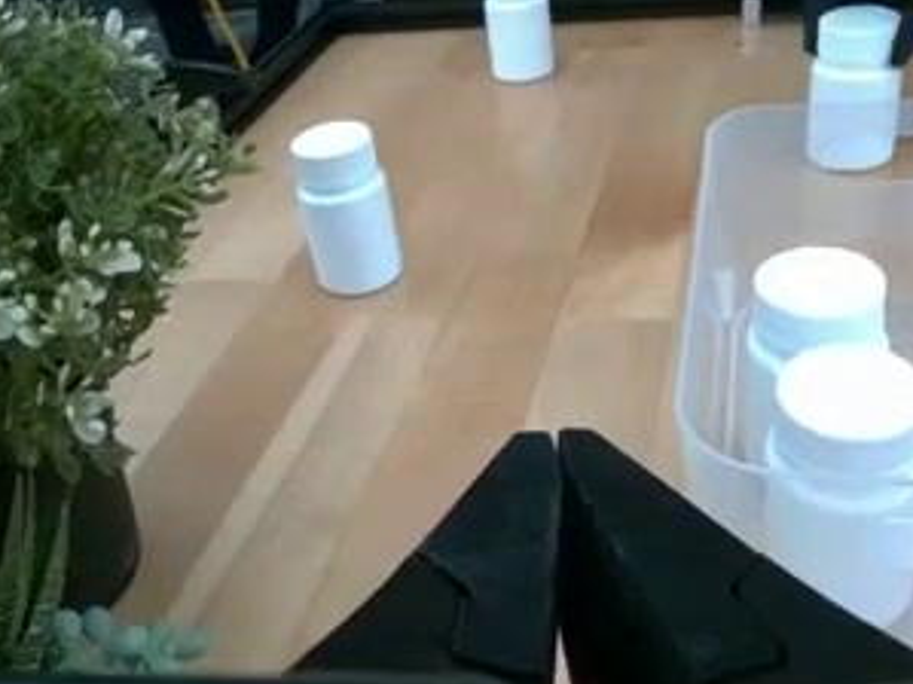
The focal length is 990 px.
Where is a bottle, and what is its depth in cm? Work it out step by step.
Pixel: (343, 178)
Edge pixels: (329, 122), (361, 293)
Size in the image = √((361 − 329)² + (293 − 122)²) = 174 px
True size ≈ 7.9 cm
Depth = focal length × true size / size in the image = 990 × 7.9 / 174 = 44.9 cm
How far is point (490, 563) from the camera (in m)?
0.073
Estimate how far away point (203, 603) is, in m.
0.321
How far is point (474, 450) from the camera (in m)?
0.363
